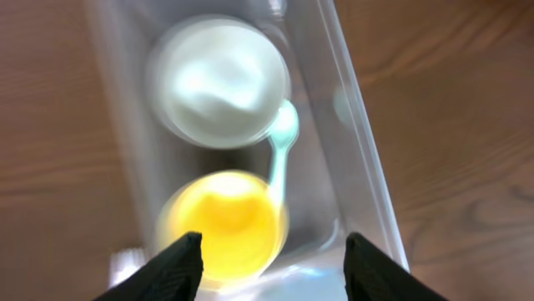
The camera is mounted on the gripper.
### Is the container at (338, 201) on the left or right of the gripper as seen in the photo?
right

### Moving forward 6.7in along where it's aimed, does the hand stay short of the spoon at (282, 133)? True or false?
true

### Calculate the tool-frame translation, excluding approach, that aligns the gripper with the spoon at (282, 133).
0.6in to the right, then 1.8in down

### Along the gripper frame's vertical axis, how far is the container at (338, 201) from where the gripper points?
4.7in down

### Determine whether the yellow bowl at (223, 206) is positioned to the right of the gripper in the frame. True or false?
false

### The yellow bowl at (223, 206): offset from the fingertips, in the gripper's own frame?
1.2in to the left, then 1.9in down, then 3.4in forward

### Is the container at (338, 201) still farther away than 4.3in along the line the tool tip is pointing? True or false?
true

